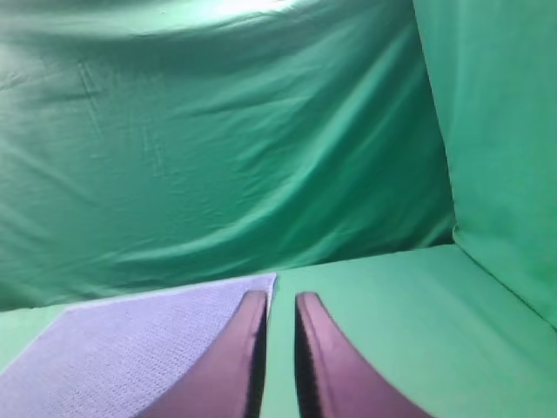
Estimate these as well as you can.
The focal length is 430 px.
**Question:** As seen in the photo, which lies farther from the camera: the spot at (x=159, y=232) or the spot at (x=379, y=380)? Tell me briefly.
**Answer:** Looks like the spot at (x=159, y=232).

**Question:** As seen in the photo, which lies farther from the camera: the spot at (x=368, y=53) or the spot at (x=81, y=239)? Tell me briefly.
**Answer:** Looks like the spot at (x=81, y=239).

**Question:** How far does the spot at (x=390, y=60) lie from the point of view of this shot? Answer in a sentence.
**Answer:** The spot at (x=390, y=60) sits about 26.8 in away.

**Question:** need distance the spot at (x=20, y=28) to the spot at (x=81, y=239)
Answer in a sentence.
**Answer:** I get 15.1 in.

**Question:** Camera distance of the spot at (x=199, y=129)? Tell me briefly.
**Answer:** Close to 29.5 in.

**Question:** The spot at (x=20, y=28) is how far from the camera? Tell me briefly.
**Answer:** 28.4 in.

